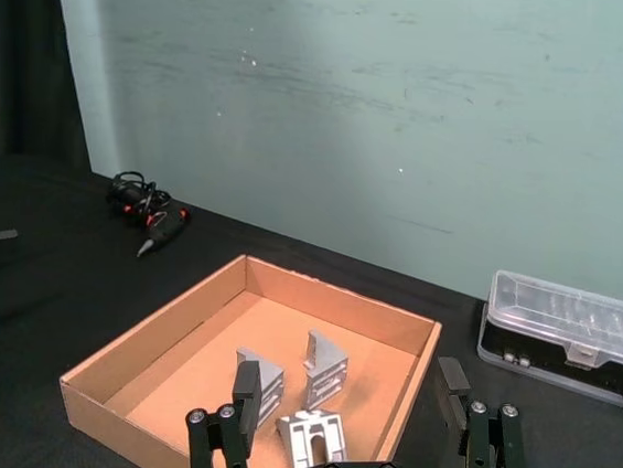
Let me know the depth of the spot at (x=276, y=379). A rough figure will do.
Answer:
about 30 cm
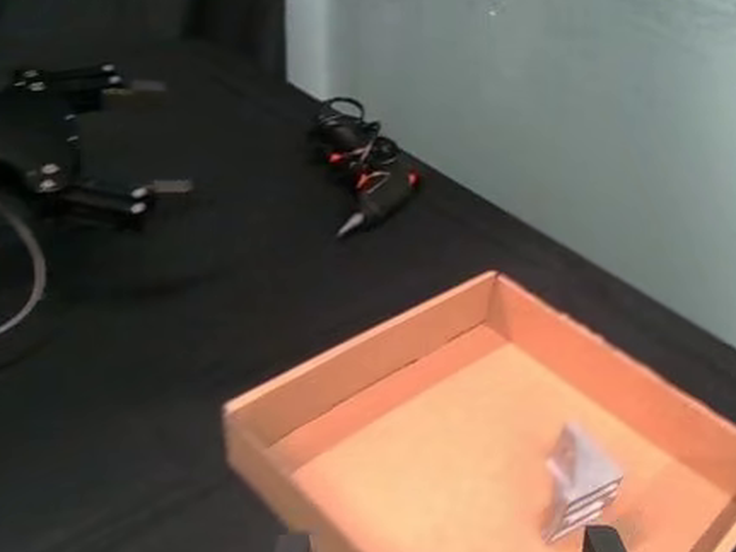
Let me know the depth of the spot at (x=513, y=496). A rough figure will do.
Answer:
about 33 cm
